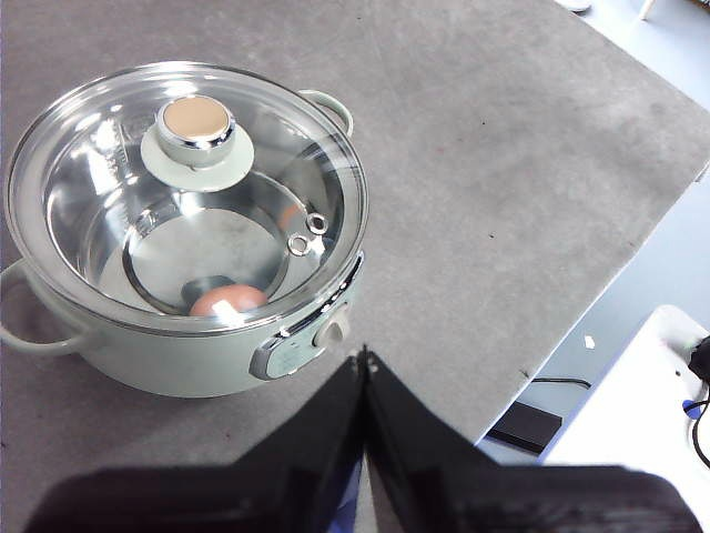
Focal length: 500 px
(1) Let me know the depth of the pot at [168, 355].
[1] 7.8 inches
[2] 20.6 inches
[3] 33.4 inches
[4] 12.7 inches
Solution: 4
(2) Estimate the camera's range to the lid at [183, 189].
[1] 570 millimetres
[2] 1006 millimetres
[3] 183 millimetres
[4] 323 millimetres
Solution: 4
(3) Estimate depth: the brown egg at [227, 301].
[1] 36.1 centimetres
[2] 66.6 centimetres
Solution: 1
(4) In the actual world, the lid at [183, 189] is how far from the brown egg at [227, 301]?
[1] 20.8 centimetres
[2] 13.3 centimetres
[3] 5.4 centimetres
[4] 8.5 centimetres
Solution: 4
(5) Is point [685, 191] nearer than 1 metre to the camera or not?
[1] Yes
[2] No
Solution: 1
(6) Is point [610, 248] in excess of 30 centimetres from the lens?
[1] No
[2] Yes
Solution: 2
